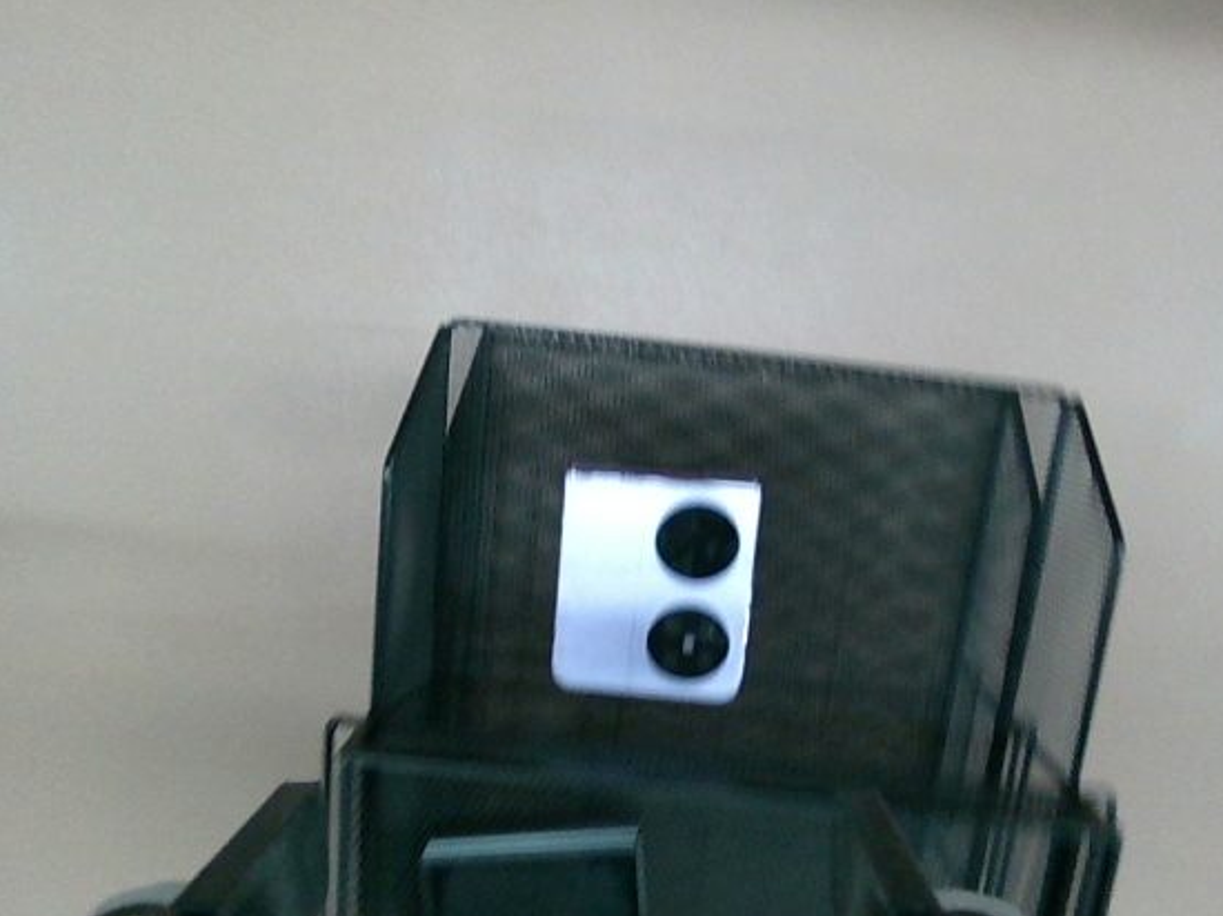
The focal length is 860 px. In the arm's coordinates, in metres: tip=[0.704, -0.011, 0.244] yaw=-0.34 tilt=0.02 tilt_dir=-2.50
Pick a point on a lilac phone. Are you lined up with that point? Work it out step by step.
Lilac phone: at (659, 588)
Spot straight below the gripper: (615, 593)
Gap right in the image ~ 0.017 m
Gap up in the image ~ 0.002 m
Image right, in the arm's axes = (cos(yaw), sin(yaw)) = (cos(-0.34), sin(-0.34)) = (0.943, -0.333)
Image up, in the arm's axes = (-sin(yaw), cos(yaw)) = (0.333, 0.943)
Move = gap right * image right + gap up * image up = 0.017 * (0.943, -0.333) + 0.002 * (0.333, 0.943) = (0.017, -0.004) m
Goal = tip + move = (0.704, -0.011) + (0.017, -0.004) = (0.721, -0.015) m
Distance to move = sqrt(0.017**2 + (-0.004)**2) = 0.017 m
Lined up (within 0.02 m)? 0.017 < 0.02, so yes
